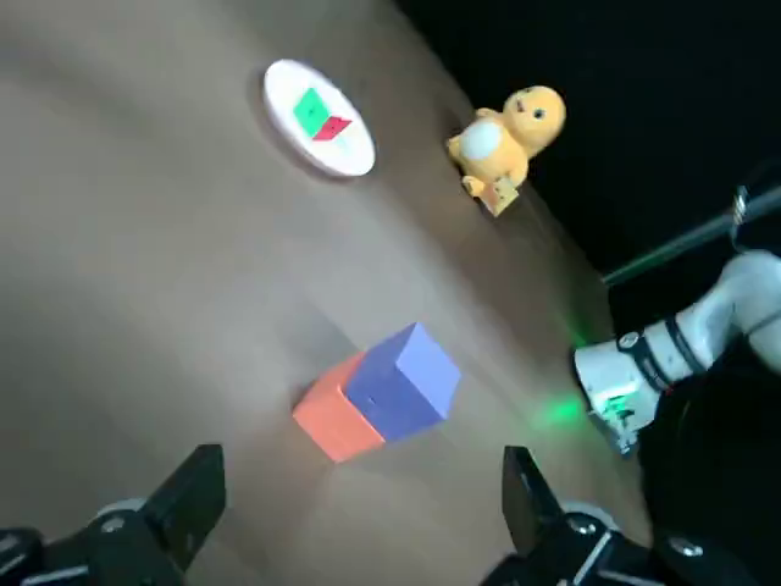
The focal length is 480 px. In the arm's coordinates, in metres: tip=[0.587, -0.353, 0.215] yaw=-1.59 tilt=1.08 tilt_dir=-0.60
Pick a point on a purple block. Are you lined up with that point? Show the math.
Purple block: at (403, 385)
Going straight down, the gripper lands at: (119, 552)
Gap right in the picture ≈ 0.119 m
Gap up in the picture ≈ 0.114 m
Picture right, in the arm's axes = (cos(yaw), sin(yaw)) = (cos(-1.59), sin(-1.59)) = (-0.019, -1.000)
Picture up, in the arm's axes = (-sin(yaw), cos(yaw)) = (1.000, -0.019)
Move = gap right × picture right + gap up × picture up = 0.119 × (-0.019, -1.000) + 0.114 × (1.000, -0.019) = (0.112, -0.121) m
Goal = tip + move = (0.587, -0.353) + (0.112, -0.121) = (0.699, -0.474) m
Distance to move = √(0.112² + (-0.121)²) = 0.165 m
Lined up (within 0.02 m)? 0.165 ≥ 0.02, so no
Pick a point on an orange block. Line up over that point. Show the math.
Orange block: at (326, 414)
Going straight down, the gripper lands at: (119, 552)
Gap right in the picture ≈ 0.113 m
Gap up in the picture ≈ 0.117 m
Picture right, in the arm's axes = (cos(yaw), sin(yaw)) = (cos(-1.59), sin(-1.59)) = (-0.019, -1.000)
Picture up, in the arm's axes = (-sin(yaw), cos(yaw)) = (1.000, -0.019)
Move = gap right × picture right + gap up × picture up = 0.113 × (-0.019, -1.000) + 0.117 × (1.000, -0.019) = (0.115, -0.115) m
Goal = tip + move = (0.587, -0.353) + (0.115, -0.115) = (0.702, -0.468) m
Distance to move = √(0.115² + (-0.115)²) = 0.163 m
Lined up to begin with (within 0.02 m)? 0.163 ≥ 0.02, so no
